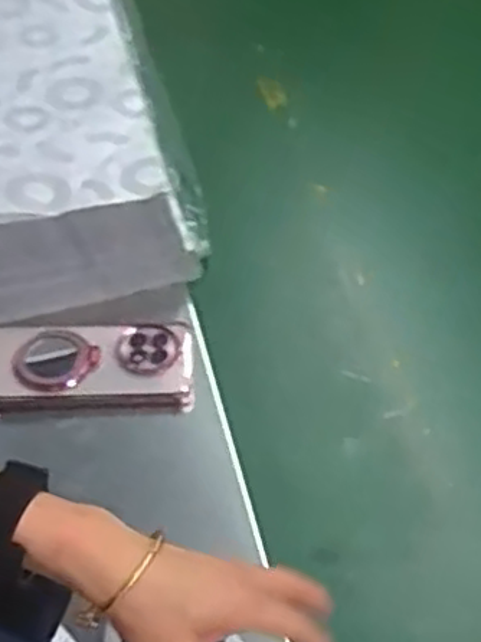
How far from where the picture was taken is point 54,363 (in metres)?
0.72

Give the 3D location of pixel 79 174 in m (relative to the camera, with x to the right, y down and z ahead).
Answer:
(-0.124, -0.110, 0.736)

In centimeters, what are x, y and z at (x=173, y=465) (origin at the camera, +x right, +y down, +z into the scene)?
(-5.4, 11.8, 69.2)

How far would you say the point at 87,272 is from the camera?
2.464 ft

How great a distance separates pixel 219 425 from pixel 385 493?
0.14 meters

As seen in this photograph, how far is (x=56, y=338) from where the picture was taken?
2.399 ft

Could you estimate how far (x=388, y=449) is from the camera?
0.70 meters

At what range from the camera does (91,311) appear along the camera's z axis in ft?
2.52

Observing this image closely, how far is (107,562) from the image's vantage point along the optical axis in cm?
41.4

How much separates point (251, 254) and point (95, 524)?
559 millimetres

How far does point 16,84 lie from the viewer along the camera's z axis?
82.3 cm

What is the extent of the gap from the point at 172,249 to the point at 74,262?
0.263 ft

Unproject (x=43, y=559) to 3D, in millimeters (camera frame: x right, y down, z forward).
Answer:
(-94, 115, 411)

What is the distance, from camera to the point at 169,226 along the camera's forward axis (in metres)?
0.74

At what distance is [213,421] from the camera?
70.4 centimetres

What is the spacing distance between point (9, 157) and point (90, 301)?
0.416 ft
